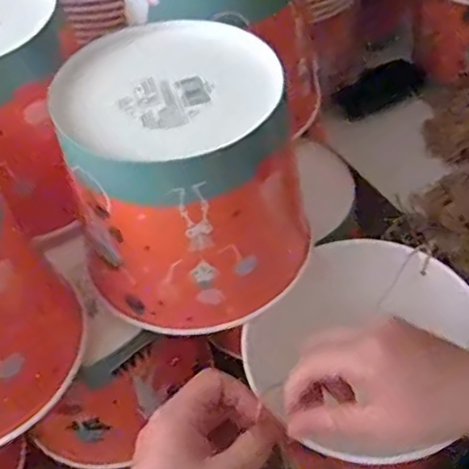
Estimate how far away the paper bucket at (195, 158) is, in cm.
38.7
